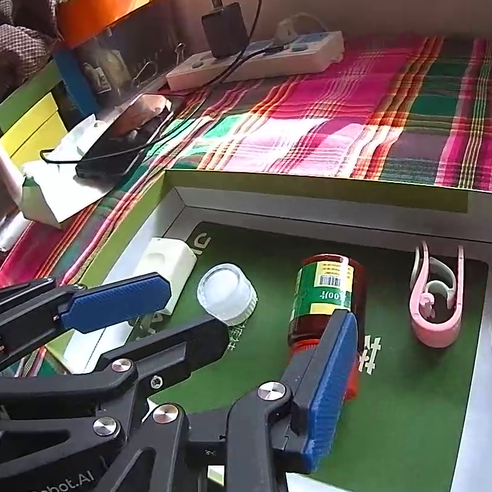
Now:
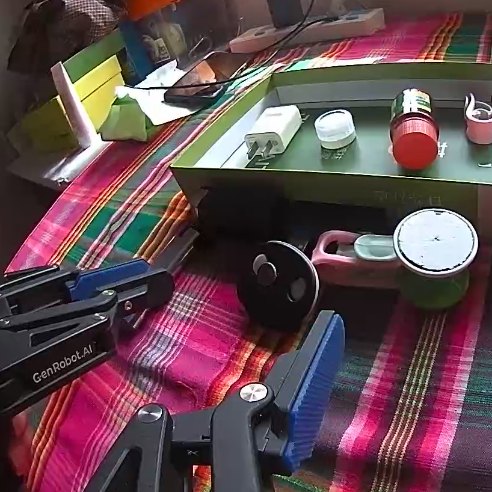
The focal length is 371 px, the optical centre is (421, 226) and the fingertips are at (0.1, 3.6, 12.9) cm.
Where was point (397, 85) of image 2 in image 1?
[319, 206]
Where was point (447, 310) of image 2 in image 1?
out of view
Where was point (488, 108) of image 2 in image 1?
[449, 282]
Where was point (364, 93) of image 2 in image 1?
[278, 211]
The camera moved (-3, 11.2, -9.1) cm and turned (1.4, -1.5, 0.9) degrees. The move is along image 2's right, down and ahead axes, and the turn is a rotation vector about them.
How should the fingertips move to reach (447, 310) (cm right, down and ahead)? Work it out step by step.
Same point in image 1: out of view, so can't triangulate
Estimated depth ≈ 16.2 cm
Right of the camera = (x − centre x) × depth ÷ focal length = (447 − 421) × 16.2 ÷ 371 = 1.1 cm
Down from the camera = (y − centre y) × depth ÷ focal length = (310 − 226) × 16.2 ÷ 371 = 3.7 cm
Offset = (right, down, depth) − fingertips = (1.1, 3.7, 16.2) − (0.1, 3.6, 12.9) = (1.0, 0.1, 3.3) cm
Between the fingers? no
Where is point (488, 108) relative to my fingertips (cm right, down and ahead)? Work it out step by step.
Same point in image 1: (449, 282)
Lens distortion: small
With the camera's turn undone = (449, 282) rotated by (-1.4, 1.5, -0.9) degrees = (460, 291)
Disparity in y = 291 − 108 = 183 px
Pixels from centre = 291 − 226 = 65 px
Depth = (focal length × move down − pixels from centre × move ahead) ÷ disparity = (371 × 11.2 − 65 × (-9.1)) ÷ 183 = (4155.2 − (-591.5)) ÷ 183 = 4746.7 ÷ 183 = 25.9 cm
Right of the camera ≈ 4.9 cm
Down from the camera ≈ -8.7 cm
Offset = (right, down, depth) − fingertips = (4.9, -8.7, 25.9) − (0.1, 3.6, 12.9) = (4.8, -12.3, 13.0) cm
Between the fingers? no
